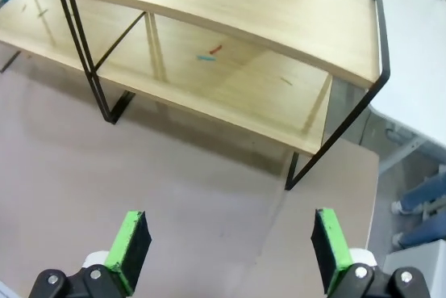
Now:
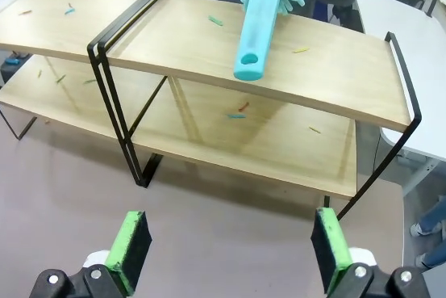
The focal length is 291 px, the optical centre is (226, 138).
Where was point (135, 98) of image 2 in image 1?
[109, 33]
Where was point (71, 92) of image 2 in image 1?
[50, 26]
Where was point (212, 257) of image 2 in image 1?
[169, 199]
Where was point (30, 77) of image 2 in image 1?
[14, 11]
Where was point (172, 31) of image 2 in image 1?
out of view
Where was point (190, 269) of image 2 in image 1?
[146, 209]
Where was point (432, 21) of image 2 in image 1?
[441, 2]
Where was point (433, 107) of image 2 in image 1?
[426, 84]
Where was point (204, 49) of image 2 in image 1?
out of view
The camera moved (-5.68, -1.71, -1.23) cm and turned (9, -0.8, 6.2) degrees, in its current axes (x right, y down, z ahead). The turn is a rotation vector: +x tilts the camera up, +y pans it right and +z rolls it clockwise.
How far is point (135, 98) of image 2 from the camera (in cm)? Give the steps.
In image 1: (109, 33)
Lens distortion: too large to triangulate
Depth: about 56.2 cm
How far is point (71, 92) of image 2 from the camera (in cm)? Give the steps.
In image 1: (50, 26)
Lens distortion: too large to triangulate
Depth: about 56.5 cm
